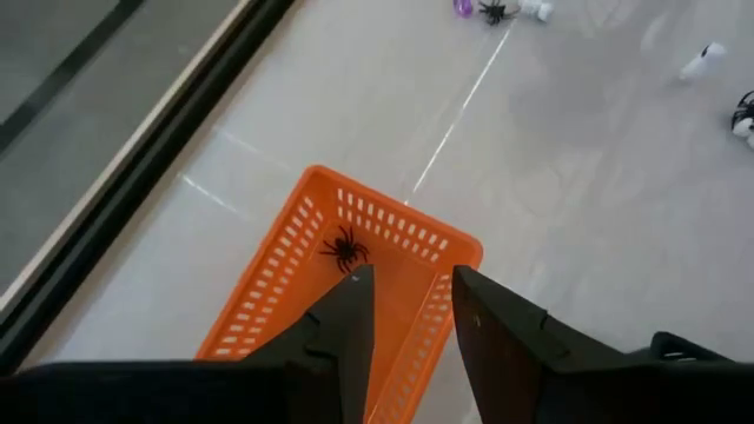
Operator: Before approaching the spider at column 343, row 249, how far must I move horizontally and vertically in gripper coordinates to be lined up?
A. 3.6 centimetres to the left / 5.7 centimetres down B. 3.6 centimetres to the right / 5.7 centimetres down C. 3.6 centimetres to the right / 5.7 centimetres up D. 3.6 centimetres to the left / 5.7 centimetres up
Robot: A
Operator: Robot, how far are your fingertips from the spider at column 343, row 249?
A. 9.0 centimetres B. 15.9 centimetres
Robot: B
